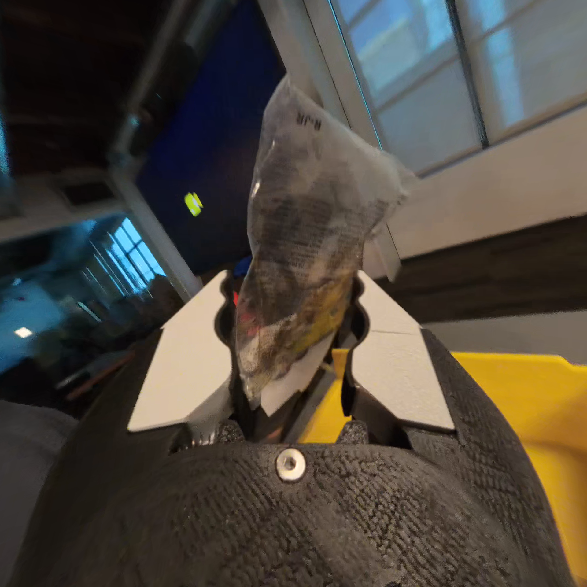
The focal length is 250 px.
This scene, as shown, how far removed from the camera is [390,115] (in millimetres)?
2190

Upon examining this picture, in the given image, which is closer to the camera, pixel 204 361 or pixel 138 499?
pixel 138 499

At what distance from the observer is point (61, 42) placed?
2.32m

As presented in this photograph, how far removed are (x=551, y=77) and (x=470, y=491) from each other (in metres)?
2.74

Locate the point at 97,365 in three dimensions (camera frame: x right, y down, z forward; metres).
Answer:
(-1.458, 0.533, 1.831)

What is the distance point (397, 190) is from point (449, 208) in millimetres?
2590

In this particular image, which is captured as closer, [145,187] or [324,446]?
[324,446]

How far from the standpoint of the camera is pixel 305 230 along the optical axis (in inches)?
5.16

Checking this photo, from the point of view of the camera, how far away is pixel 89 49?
2.49m

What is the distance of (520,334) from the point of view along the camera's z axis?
366mm

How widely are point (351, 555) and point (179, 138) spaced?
199.6 centimetres

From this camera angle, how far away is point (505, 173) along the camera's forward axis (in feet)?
6.30

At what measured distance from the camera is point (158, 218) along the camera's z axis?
2.15 m

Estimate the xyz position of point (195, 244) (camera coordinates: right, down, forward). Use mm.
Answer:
(-813, -406, 2050)

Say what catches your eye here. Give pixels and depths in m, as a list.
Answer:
- bag [304,235]: 0.132 m

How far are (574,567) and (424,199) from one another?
258.1cm

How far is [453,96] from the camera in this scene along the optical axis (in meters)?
1.93

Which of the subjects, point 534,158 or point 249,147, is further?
point 534,158
